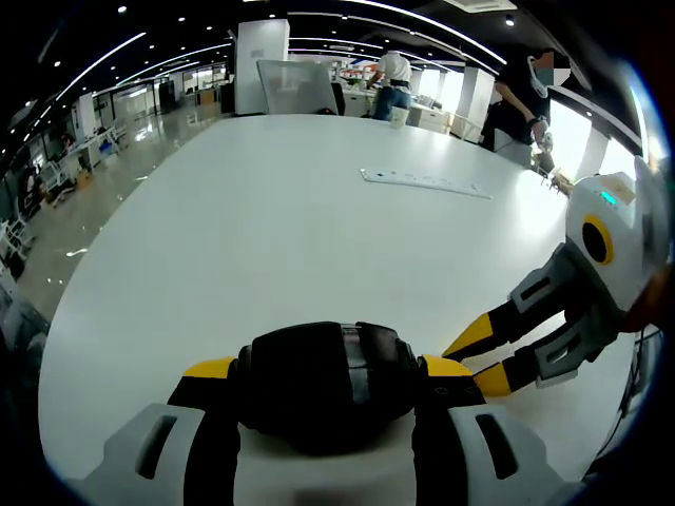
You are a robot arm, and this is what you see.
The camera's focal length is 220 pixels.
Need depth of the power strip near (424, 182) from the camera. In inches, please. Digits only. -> 15
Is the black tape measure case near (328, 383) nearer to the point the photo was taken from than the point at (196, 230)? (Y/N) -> Y
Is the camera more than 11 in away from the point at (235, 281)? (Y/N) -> N
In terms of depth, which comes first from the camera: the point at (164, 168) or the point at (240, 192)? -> point at (240, 192)
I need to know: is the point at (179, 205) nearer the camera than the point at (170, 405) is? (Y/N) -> N
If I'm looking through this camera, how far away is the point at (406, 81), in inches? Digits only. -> 69
